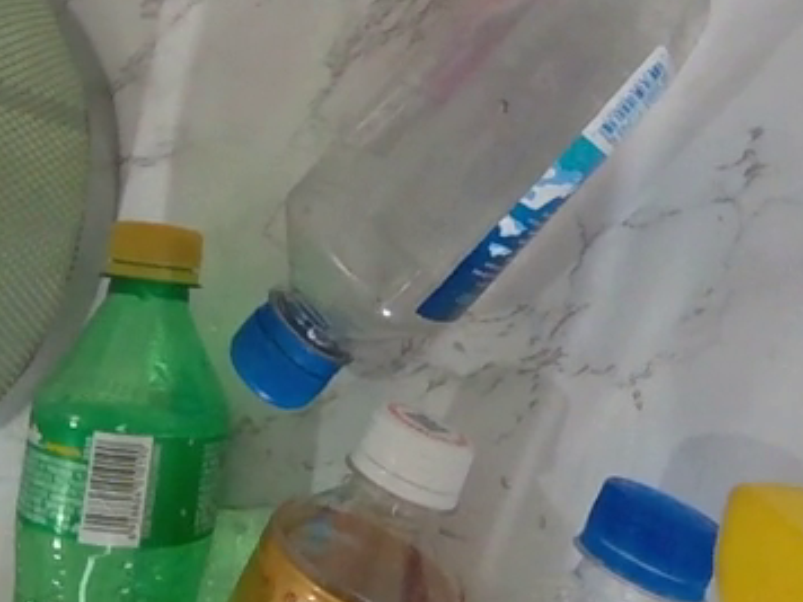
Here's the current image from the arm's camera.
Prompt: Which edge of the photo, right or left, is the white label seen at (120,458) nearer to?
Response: left

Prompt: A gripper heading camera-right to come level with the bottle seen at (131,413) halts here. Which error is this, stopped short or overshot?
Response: overshot

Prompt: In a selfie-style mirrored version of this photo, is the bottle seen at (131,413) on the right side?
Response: yes

